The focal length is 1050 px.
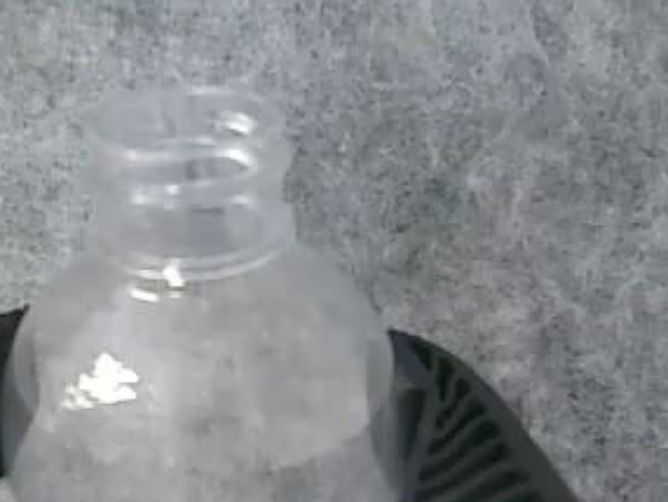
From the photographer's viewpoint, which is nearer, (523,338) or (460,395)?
(460,395)

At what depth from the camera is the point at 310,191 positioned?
193 millimetres

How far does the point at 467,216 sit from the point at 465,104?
0.021m

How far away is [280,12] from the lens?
194mm

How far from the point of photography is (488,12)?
0.663 ft

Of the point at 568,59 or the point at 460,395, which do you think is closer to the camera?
the point at 460,395

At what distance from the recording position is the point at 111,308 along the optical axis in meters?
0.130

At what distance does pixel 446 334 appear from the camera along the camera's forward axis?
0.646ft

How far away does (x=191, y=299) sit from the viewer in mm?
131

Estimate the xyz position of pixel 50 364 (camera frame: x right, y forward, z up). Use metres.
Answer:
(-0.034, 0.125, -0.014)

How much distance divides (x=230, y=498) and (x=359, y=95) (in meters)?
0.093

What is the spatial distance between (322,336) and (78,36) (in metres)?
0.087

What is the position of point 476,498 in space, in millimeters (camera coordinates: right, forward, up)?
(14, 105, -24)

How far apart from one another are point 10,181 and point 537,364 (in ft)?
0.332

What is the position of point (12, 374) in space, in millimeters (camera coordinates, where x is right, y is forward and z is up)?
(-38, 124, -15)

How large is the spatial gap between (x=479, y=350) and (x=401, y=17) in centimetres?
6.3

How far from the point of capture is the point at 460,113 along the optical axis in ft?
0.655

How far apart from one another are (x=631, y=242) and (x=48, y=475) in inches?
4.89

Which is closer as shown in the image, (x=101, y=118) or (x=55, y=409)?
(x=55, y=409)

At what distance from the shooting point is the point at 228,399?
0.125 metres

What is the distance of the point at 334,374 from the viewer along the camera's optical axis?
128 millimetres
